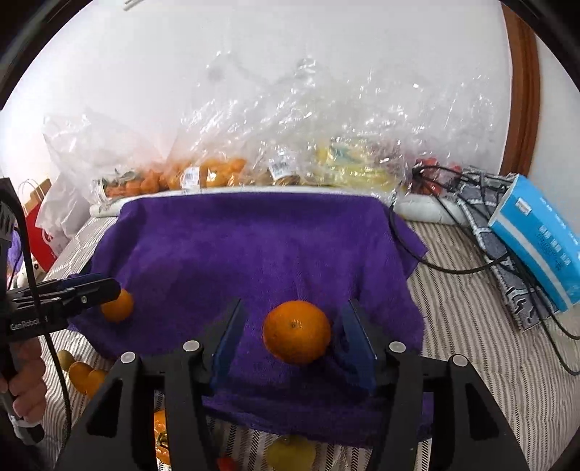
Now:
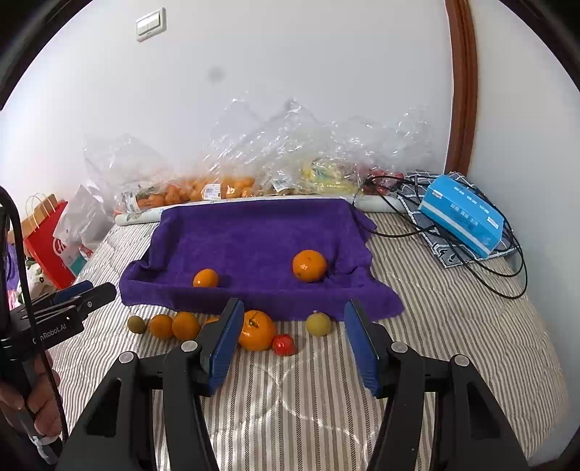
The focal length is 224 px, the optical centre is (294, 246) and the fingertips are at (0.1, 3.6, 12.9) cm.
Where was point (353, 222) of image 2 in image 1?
[391, 239]
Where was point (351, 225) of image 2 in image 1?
[387, 244]
